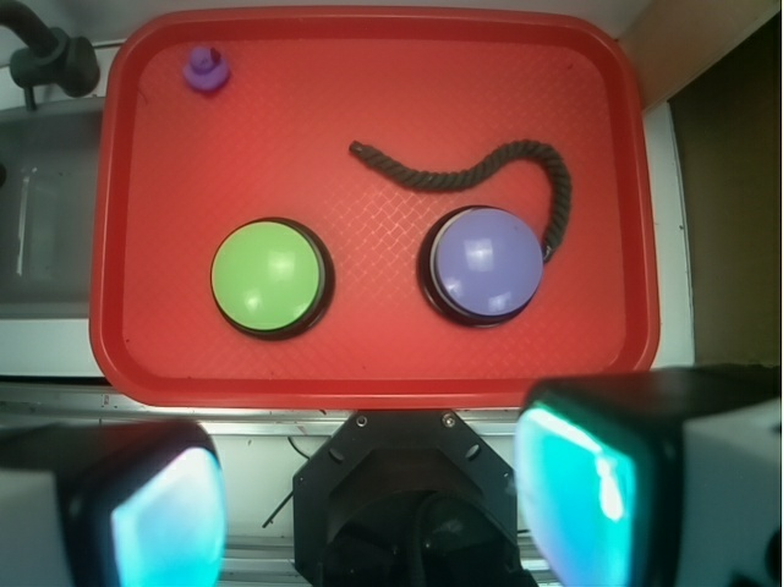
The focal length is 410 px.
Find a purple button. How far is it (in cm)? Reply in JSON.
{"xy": [486, 263], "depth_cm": 25.7}
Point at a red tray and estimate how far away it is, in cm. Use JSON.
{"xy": [368, 366], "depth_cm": 28.7}
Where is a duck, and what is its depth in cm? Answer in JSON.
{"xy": [204, 70], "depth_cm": 28.3}
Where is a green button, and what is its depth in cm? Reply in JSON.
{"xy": [268, 276], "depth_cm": 25.6}
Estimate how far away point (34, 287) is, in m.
0.289
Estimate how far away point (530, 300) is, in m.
0.265
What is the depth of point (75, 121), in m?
0.300
